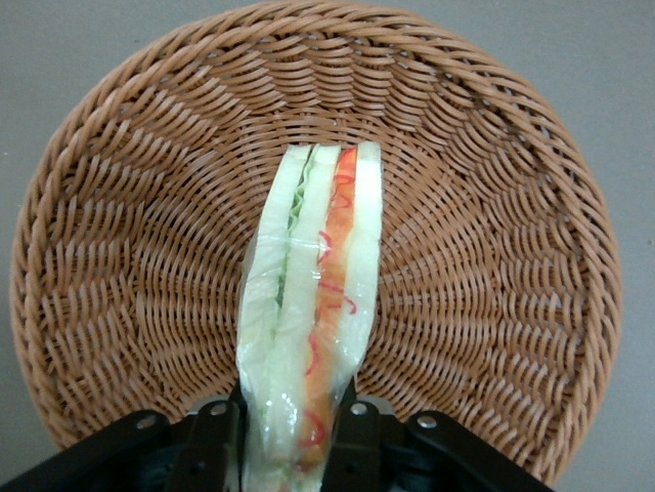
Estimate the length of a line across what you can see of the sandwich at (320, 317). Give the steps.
Actual span ≈ 4.6 cm
Opposite edges: (238, 309), (373, 323)
Span in pixels = sqrt((373 - 238)^2 + (323 - 309)^2) = 136 px
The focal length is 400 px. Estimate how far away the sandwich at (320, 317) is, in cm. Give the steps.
Depth = focal length * actual span / span in pixels = 400 * 4.6 / 136 = 13.5 cm
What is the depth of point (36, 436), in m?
0.264
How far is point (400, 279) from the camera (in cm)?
22.6
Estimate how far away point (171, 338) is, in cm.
23.6
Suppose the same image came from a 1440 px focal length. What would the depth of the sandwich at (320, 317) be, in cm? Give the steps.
Depth = focal length * actual span / span in pixels = 1440 * 4.6 / 136 = 48.7 cm
